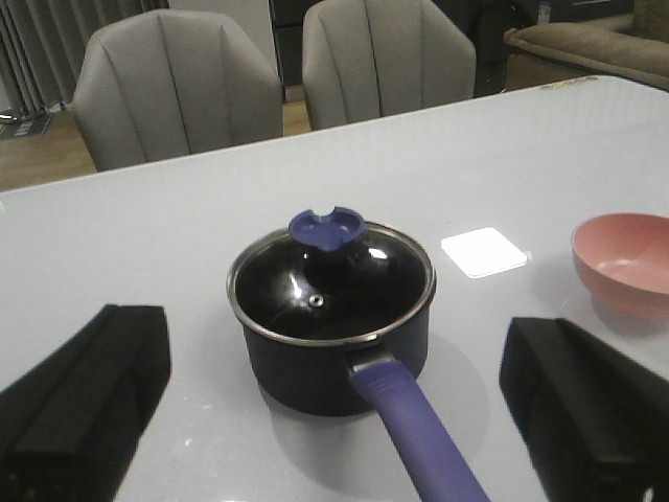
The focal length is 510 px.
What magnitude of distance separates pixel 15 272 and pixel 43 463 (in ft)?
2.122

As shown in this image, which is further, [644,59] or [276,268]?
[644,59]

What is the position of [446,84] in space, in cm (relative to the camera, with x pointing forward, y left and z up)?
(135.3, -29.3, 37.7)

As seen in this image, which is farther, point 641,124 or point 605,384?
point 641,124

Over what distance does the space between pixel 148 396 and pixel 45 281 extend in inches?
23.01

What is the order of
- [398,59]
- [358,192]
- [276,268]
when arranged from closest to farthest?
[276,268] → [358,192] → [398,59]

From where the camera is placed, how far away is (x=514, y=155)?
78.6 centimetres

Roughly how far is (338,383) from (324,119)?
97.9cm

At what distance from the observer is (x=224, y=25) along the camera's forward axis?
125.1 centimetres

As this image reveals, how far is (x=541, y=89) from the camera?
1.028m

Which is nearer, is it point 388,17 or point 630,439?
point 630,439

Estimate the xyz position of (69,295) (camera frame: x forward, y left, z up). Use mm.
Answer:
(572, 294, -75)

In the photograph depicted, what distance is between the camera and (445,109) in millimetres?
977

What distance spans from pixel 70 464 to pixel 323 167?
2.433 ft

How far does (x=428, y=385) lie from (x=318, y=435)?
3.95 inches

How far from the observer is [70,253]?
0.645 metres

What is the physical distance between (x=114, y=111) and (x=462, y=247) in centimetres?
91.9

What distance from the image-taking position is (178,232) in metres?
0.667

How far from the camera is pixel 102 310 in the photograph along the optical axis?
0.338 ft

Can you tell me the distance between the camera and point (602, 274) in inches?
17.28

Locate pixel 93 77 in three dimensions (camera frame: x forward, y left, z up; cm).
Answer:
(114.0, 53.3, 33.0)

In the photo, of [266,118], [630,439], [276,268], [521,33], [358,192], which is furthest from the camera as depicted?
[521,33]

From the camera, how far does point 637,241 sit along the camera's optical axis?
514 millimetres
